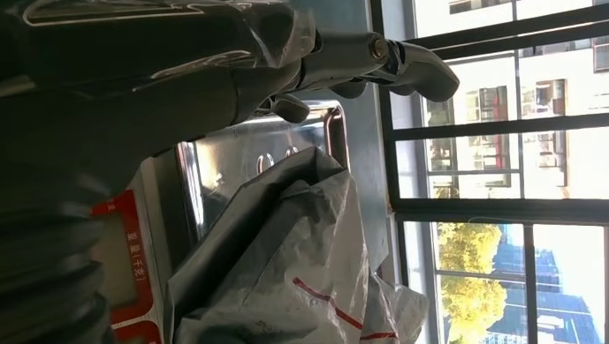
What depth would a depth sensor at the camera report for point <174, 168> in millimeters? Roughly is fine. 207
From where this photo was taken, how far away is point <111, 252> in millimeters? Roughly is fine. 197
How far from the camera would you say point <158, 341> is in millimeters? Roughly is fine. 212
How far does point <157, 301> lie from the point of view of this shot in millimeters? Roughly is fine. 210
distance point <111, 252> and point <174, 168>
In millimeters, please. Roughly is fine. 52
